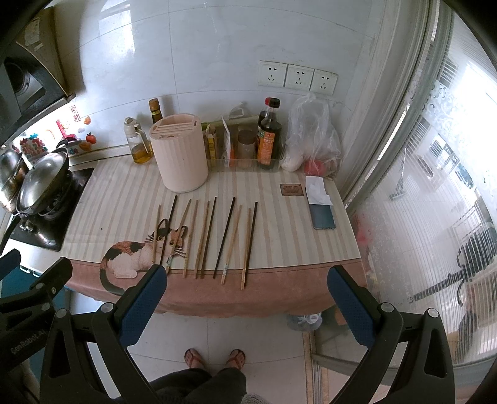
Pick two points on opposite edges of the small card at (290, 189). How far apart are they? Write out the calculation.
Actual size ~ 7.8 cm
Opposite edges: (280, 189), (303, 189)
Apparent size = 303 - 280 = 23 px
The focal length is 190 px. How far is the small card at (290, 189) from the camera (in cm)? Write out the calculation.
Depth = focal length * actual size / apparent size = 190 * 7.8 / 23 = 64.4 cm
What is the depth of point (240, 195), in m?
0.59
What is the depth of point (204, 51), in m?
0.42
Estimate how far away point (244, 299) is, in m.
0.41
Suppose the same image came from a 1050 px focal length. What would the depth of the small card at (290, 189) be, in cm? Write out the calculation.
Depth = focal length * actual size / apparent size = 1050 * 7.8 / 23 = 356.1 cm
